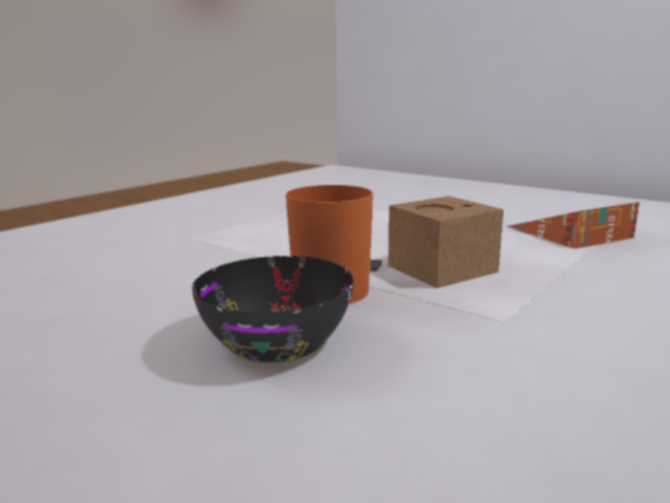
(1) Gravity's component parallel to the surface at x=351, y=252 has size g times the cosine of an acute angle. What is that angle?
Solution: 3°
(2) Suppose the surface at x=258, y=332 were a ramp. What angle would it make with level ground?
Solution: 73°
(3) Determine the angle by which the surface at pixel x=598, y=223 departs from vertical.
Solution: 0°
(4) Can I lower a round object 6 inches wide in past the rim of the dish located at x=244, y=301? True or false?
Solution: false
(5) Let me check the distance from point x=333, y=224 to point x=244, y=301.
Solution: 3 inches
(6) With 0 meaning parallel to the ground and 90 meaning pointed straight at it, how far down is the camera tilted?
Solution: 18°
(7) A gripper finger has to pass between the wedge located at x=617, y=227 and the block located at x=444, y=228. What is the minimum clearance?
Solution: 5 inches
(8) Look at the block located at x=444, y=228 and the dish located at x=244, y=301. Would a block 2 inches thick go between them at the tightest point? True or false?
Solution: true
